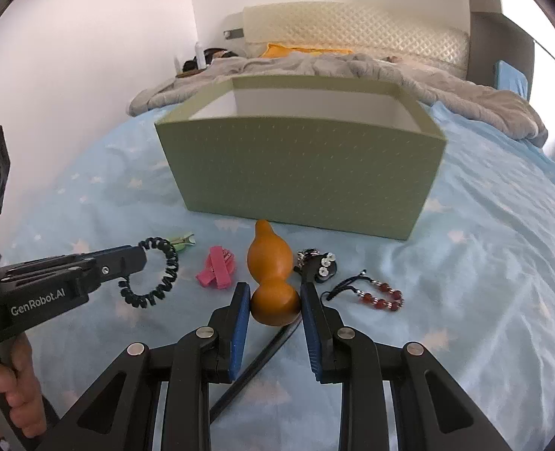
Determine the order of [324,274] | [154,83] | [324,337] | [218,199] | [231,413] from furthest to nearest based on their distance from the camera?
[154,83], [218,199], [324,274], [231,413], [324,337]

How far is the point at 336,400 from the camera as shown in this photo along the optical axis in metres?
0.106

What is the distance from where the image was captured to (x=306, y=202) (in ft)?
0.629

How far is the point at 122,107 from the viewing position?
38.23 inches

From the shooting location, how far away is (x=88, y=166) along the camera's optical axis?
395 mm

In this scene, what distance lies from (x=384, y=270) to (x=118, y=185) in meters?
0.380

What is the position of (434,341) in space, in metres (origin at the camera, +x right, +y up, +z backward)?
(0.115, -0.084, -0.124)

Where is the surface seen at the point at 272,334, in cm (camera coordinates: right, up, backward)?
(-0.3, -7.2, -14.0)

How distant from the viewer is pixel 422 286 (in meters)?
0.158

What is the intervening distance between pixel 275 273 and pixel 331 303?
5.9cm

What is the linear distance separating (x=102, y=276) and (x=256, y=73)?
669mm

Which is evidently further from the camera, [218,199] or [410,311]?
[218,199]

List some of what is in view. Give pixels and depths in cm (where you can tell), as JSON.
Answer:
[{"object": "quilted headboard", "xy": [368, 35]}, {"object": "red bead bracelet", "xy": [377, 296]}, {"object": "open green box", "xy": [300, 182], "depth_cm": 17.8}, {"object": "pink clip", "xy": [217, 268], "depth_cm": 17.0}, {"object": "orange gourd", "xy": [270, 275], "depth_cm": 12.5}, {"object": "black cord", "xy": [251, 365]}]

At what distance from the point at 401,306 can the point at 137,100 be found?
921 mm

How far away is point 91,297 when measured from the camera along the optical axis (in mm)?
162

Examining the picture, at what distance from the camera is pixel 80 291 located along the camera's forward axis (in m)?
0.071

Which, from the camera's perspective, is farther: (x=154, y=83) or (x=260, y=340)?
(x=154, y=83)

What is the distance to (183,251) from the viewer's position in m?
0.199
